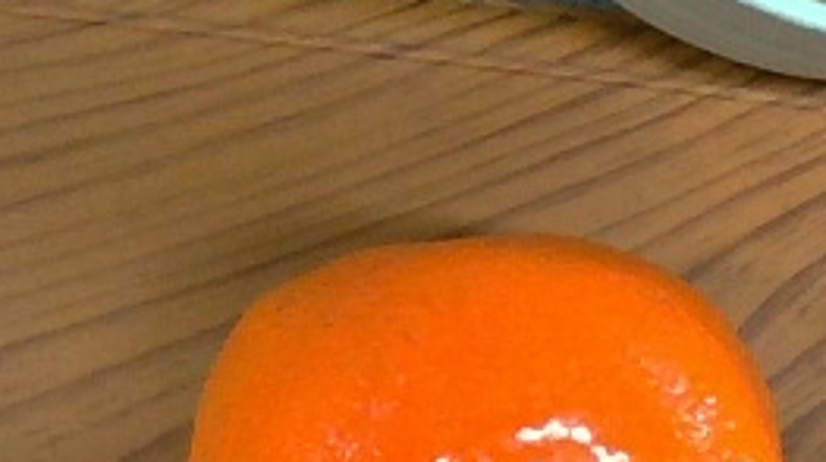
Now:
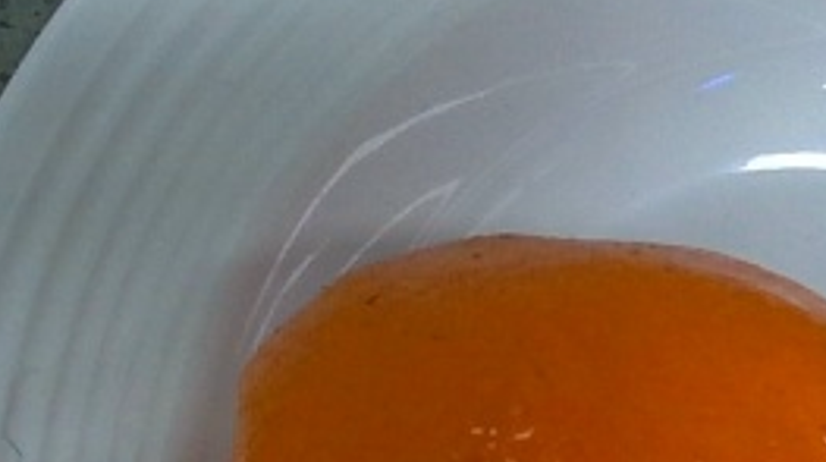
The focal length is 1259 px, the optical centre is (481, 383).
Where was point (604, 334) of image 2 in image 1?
moved
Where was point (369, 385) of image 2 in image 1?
moved
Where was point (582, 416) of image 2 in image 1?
moved
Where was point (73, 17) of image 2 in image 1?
out of view
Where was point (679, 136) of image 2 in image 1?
out of view
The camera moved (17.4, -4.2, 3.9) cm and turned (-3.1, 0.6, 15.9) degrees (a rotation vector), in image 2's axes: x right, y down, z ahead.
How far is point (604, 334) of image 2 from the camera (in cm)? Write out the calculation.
Same point in image 1: it moved, so can't triangulate
Depth ~ 8.9 cm
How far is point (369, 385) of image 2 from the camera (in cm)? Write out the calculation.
Same point in image 1: it moved, so can't triangulate
Depth ~ 9.1 cm
